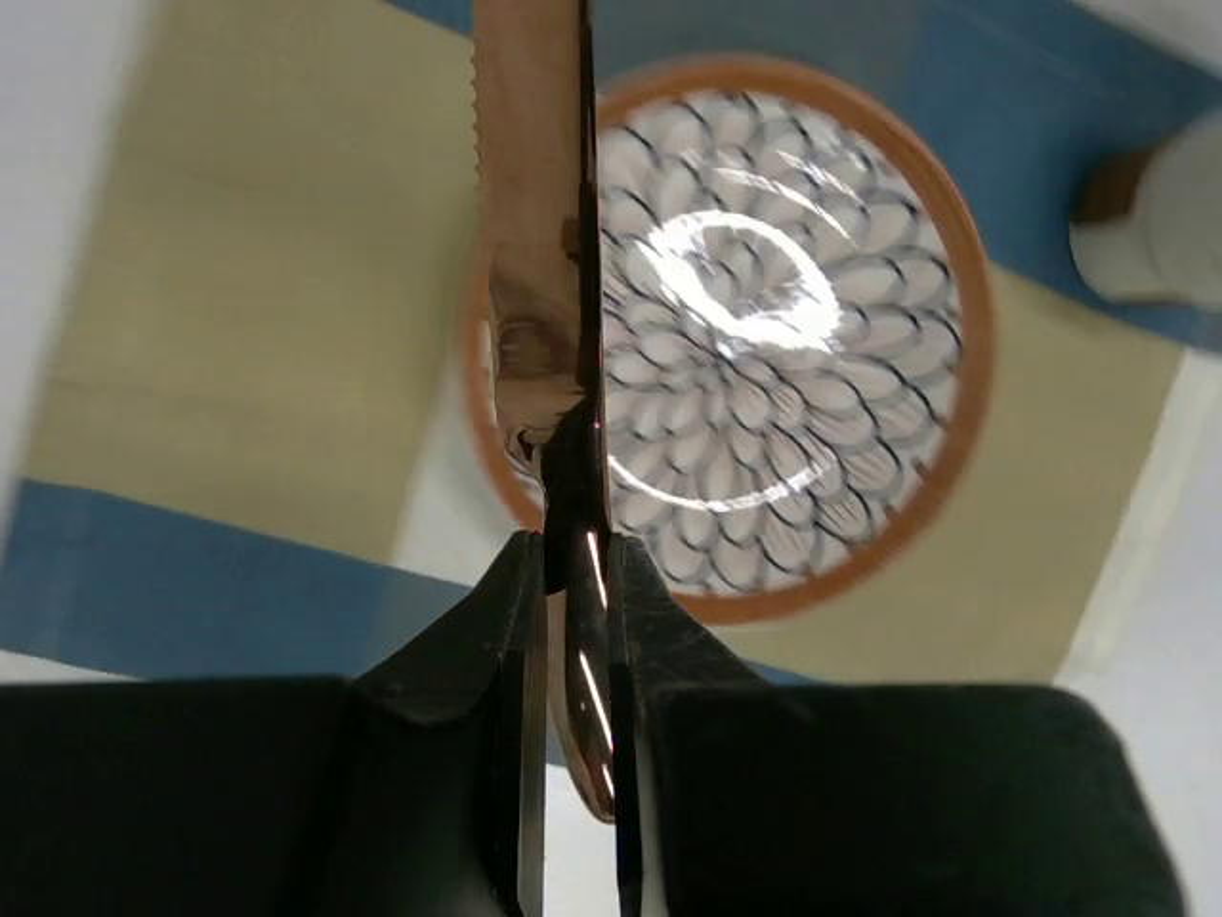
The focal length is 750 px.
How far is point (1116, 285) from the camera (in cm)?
31.6
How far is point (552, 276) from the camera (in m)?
0.122
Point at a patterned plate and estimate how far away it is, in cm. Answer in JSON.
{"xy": [799, 310], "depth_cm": 29.9}
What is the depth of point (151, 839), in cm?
3.0
